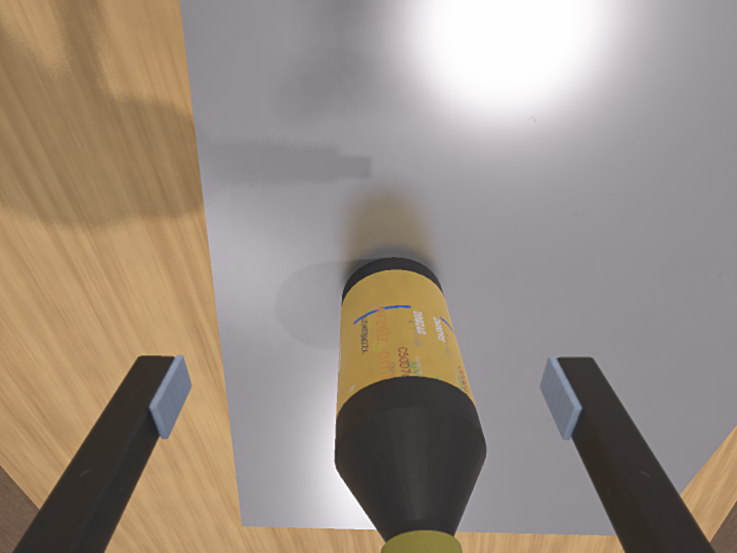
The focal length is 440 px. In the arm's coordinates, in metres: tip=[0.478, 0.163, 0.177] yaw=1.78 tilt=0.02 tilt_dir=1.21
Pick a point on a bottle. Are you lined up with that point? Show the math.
Bottle: pixel (404, 408)
Going straight down, the gripper lands at: (361, 169)
Gap right in the image ≈ 0.017 m
Gap up in the image ≈ -0.057 m
Image right, in the arm's axes = (cos(yaw), sin(yaw)) = (cos(1.78), sin(1.78)) = (-0.208, 0.978)
Image up, in the arm's axes = (-sin(yaw), cos(yaw)) = (-0.978, -0.208)
Move = gap right × image right + gap up × image up = 0.017 × (-0.208, 0.978) + (-0.057) × (-0.978, -0.208) = (0.052, 0.028) m
New position = tip + move = (0.478, 0.163) + (0.052, 0.028) = (0.530, 0.191) m
Distance to move = √(0.052² + 0.028²) = 0.059 m
Lined up (within 0.02 m)? 0.059 ≥ 0.02, so no
